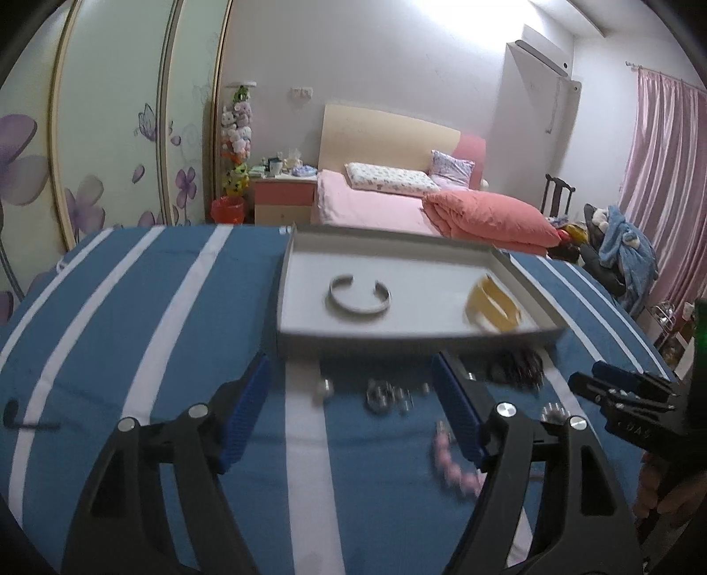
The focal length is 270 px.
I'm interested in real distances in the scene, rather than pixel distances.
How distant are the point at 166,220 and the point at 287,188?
87.0cm

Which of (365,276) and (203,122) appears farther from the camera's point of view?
(203,122)

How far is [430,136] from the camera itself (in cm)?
193.7

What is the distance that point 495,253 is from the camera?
40.2 centimetres

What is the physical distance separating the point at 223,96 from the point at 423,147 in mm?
1650

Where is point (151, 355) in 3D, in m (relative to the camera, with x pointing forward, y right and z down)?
(0.183, -0.175, 0.058)

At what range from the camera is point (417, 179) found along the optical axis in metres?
1.86

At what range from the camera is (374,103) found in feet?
5.88

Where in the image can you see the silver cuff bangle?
(359, 300)

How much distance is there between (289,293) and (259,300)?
0.03 m

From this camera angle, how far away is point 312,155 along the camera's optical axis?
1974mm

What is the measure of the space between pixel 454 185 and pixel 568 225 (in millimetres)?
1124

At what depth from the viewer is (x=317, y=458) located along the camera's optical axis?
0.15 meters

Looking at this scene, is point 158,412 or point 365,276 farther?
point 365,276

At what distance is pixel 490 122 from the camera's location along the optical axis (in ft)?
6.38

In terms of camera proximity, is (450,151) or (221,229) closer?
(221,229)

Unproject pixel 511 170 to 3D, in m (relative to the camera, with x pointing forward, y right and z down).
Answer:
(2.244, 1.616, -1.198)

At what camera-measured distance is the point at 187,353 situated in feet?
0.64
